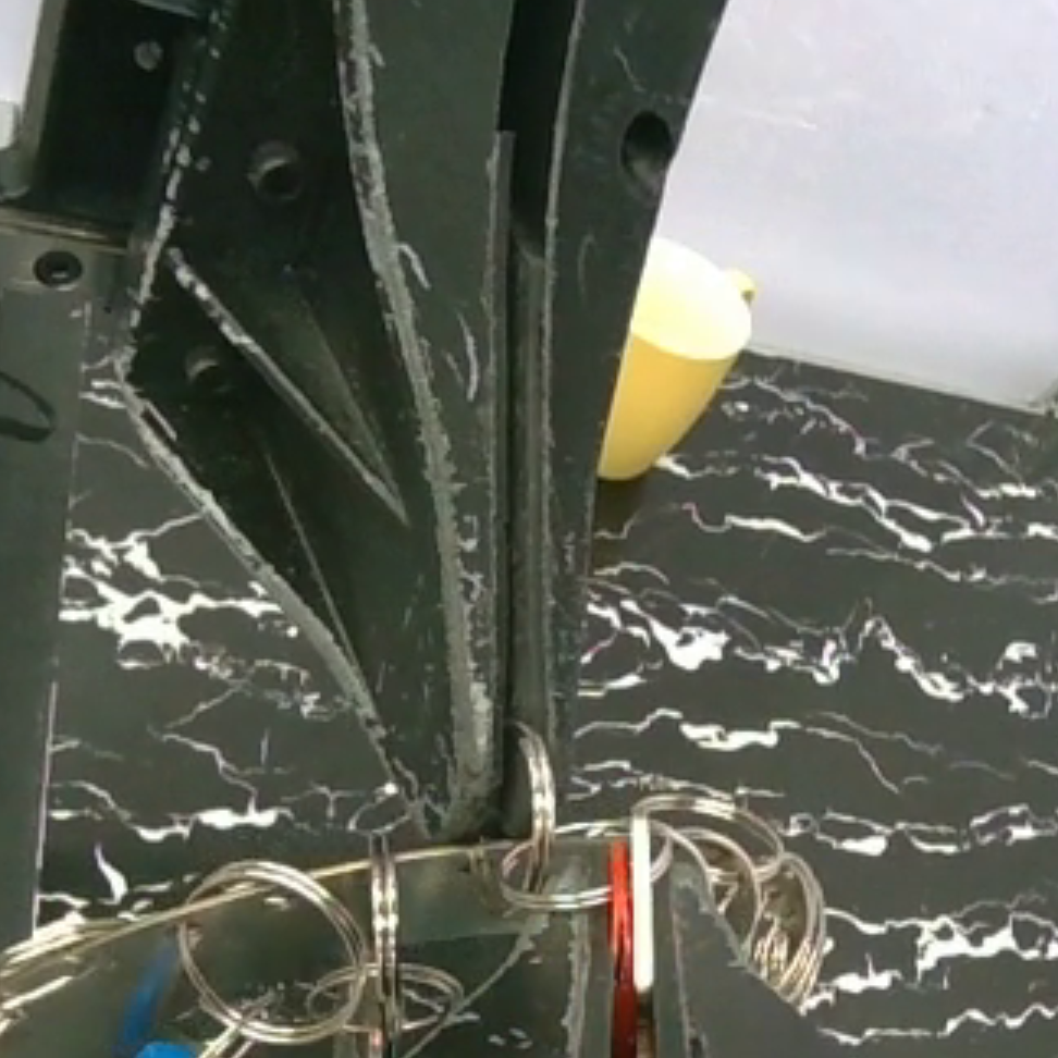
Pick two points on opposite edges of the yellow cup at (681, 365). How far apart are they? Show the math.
True span ≈ 9.9 cm
Edge pixels: (661, 454), (706, 260)
Span in the image = √((706 − 661)² + (454 − 260)²) = 199 px
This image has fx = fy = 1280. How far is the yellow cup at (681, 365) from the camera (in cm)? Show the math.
Depth = focal length × true span / span in the image = 1280 × 9.9 / 199 = 63.7 cm
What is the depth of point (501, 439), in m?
0.144
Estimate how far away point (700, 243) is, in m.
0.807
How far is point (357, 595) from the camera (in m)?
0.154
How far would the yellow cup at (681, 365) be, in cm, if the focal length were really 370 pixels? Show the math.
Depth = focal length × true span / span in the image = 370 × 9.9 / 199 = 18.4 cm
